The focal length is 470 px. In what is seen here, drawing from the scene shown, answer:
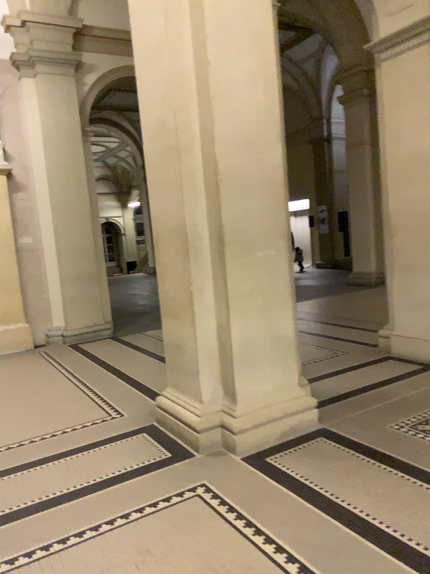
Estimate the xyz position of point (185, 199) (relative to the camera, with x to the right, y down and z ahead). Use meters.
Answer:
(-0.19, -0.54, 3.14)

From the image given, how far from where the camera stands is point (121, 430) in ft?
11.7

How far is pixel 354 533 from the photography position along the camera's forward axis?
2.16 m

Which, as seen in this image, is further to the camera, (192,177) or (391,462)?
(192,177)

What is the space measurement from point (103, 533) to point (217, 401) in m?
1.16

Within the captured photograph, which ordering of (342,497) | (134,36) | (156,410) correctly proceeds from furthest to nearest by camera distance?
(156,410) → (134,36) → (342,497)

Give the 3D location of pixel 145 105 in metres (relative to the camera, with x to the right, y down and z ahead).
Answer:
(-0.47, -1.20, 3.26)

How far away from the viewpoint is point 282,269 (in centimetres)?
329

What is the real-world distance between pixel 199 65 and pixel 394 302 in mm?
3198

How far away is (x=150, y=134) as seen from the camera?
326cm

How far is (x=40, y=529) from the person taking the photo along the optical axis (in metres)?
2.40

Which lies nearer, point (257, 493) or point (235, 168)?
point (257, 493)

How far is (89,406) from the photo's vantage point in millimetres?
4172

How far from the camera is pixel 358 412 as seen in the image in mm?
3504

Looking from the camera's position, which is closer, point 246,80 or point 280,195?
point 246,80

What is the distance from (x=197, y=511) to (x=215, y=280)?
1.39 metres

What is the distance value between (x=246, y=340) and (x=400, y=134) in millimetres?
2816

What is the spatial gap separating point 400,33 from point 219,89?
2.49m

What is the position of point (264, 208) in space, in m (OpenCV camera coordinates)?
(0.34, -0.49, 3.19)

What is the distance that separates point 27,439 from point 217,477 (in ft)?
5.28

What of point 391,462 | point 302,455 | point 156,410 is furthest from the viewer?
point 156,410

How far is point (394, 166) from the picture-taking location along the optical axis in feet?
15.5

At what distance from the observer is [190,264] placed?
124 inches
